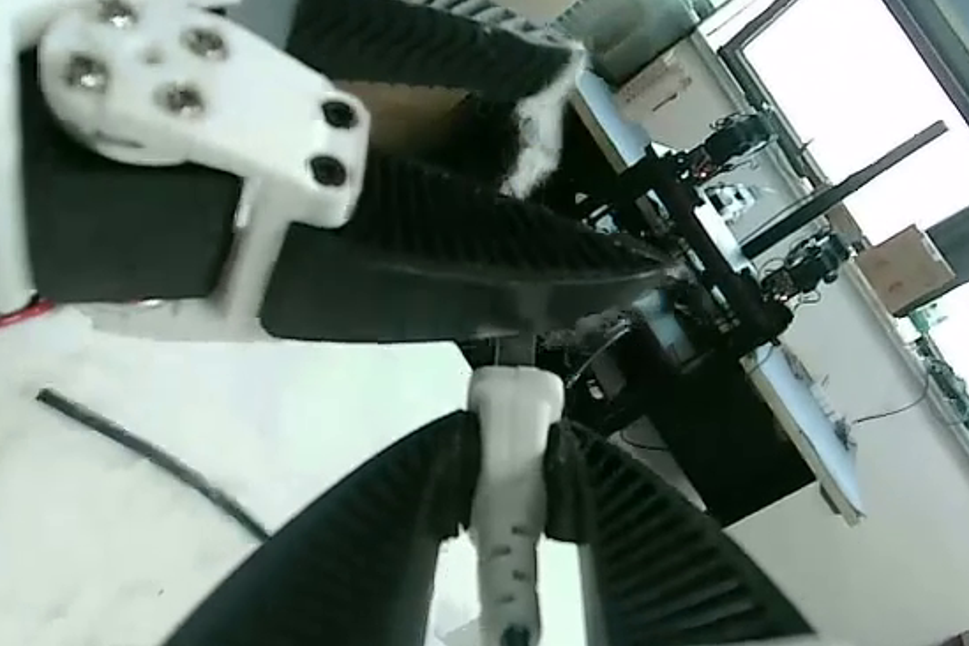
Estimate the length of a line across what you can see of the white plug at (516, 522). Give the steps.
True span ≈ 3.9 cm
Opposite edges: (516, 368), (516, 629)
Apparent span = 629 - 368 = 261 px
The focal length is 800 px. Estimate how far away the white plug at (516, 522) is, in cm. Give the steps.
Depth = focal length × true span / apparent span = 800 × 3.9 / 261 = 12.0 cm
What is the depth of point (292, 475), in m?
0.38
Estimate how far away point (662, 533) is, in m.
0.10
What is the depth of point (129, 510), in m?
0.30
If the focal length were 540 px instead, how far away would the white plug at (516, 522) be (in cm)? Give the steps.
Depth = focal length × true span / apparent span = 540 × 3.9 / 261 = 8.1 cm
